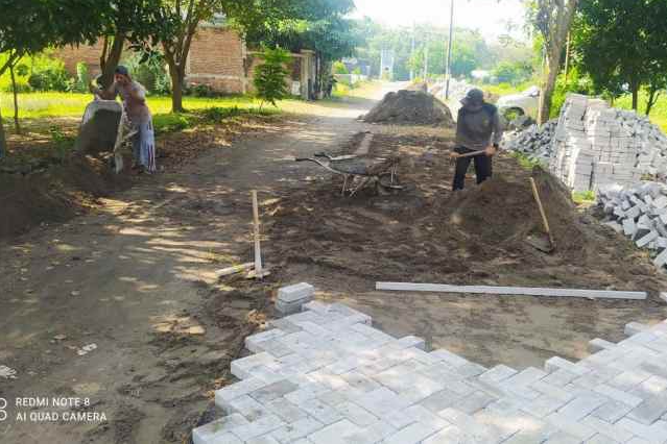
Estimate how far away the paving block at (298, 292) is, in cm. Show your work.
Endpoints: (276, 295), (315, 289)
True size ≈ 31.2 cm
Apparent size = √((315 - 276)² + (295 - 289)²) = 39 px
Focal length ≈ 580 px
Depth = focal length · true size / apparent size = 580 · 31.2 / 39 = 464.0 cm
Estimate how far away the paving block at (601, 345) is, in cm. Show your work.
Endpoints: (590, 350), (615, 343)
True size ≈ 19.3 cm
Apparent size = √((615 - 590)² + (350 - 343)²) = 26 px
Depth = focal length · true size / apparent size = 580 · 19.3 / 26 = 430.5 cm
